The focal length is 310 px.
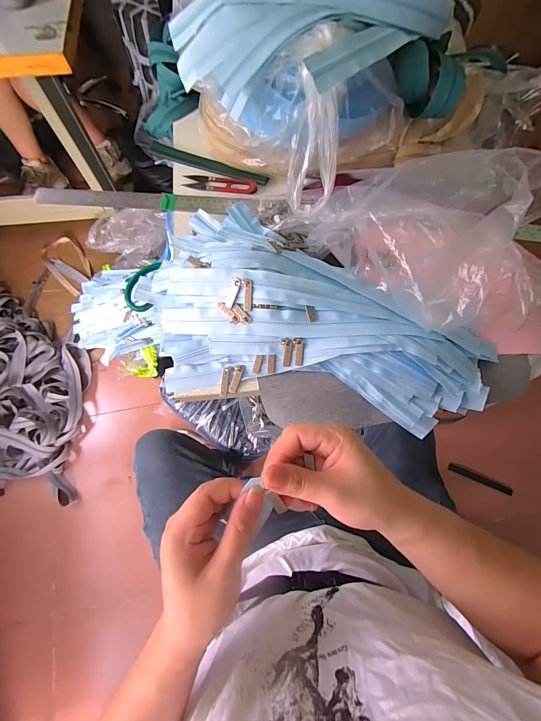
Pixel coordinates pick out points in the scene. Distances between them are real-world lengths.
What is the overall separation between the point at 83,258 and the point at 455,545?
1.443 m

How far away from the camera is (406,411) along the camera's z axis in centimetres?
39.7

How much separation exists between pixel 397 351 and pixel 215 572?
0.303 m

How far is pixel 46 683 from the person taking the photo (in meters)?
0.876

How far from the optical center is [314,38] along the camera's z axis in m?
0.317

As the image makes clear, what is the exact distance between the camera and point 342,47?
313mm

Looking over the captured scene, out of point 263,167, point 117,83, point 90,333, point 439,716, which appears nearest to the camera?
point 439,716

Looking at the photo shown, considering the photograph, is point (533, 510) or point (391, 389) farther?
point (533, 510)

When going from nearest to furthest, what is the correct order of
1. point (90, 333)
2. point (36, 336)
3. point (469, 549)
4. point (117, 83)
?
point (469, 549) → point (90, 333) → point (36, 336) → point (117, 83)

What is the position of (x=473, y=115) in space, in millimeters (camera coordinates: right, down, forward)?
(278, -336, 429)

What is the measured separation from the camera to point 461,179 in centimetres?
34.5

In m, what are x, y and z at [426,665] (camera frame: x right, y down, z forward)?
(0.117, 0.230, 0.235)

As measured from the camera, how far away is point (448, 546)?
274mm

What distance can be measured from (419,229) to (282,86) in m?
0.243

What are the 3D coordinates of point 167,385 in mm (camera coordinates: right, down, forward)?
(-136, 33, 414)

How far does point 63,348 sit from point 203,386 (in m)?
0.971

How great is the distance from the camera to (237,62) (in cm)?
33.3

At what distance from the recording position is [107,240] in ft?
3.535

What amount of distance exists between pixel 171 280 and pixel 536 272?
47.7cm

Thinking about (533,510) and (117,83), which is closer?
(533,510)

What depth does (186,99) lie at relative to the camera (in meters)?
0.531

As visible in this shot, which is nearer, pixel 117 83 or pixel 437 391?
pixel 437 391

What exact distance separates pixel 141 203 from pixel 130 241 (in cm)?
64.0
